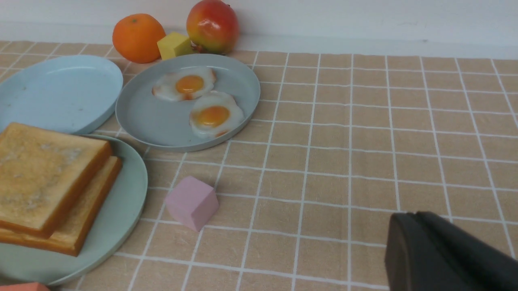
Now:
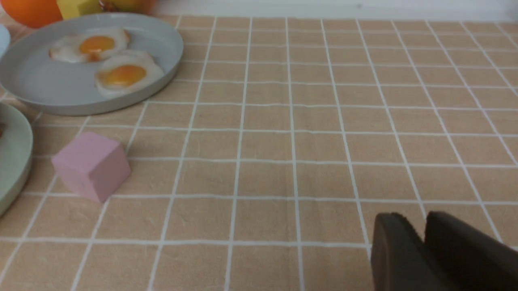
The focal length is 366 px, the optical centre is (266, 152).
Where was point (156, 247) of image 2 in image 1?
[238, 273]
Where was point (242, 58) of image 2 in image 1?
[309, 98]
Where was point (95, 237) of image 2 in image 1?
[194, 260]
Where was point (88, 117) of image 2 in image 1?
[185, 153]
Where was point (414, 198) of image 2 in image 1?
hidden
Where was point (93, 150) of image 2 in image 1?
[193, 193]
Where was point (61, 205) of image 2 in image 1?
[168, 231]
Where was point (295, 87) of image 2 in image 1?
[355, 131]
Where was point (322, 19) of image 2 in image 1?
[386, 56]
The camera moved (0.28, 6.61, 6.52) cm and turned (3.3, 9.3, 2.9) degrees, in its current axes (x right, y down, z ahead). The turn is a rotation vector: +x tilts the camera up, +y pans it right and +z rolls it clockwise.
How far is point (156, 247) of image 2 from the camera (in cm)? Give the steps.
Match in image 1: (238, 273)
Lens distortion: small
With the camera's turn undone = (238, 273) rotated by (-3.3, -9.3, -2.9) degrees = (183, 303)
Disparity in y = 303 - 247 = 56 px
Pixels from centre = 303 - 152 = 151 px
Depth = (focal length * move down - pixels from centre * move ahead) / disparity = (366 * 6.61 - 151 * 6.52) / 56 = (2419.26 - 984.52) / 56 = 1434.74 / 56 = 25.6 cm
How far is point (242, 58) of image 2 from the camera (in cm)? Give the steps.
Match in image 1: (309, 98)
Lens distortion: small
With the camera's turn undone = (309, 98) rotated by (-3.3, -9.3, -2.9) degrees = (247, 119)
Disparity in y = 119 - 58 = 61 px
Pixels from centre = 119 - 152 = -33 px
Depth = (focal length * move down - pixels from centre * move ahead) / disparity = (366 * 6.61 - (-33) * 6.52) / 61 = (2419.26 - (-215.16)) / 61 = 2634.42 / 61 = 43.2 cm
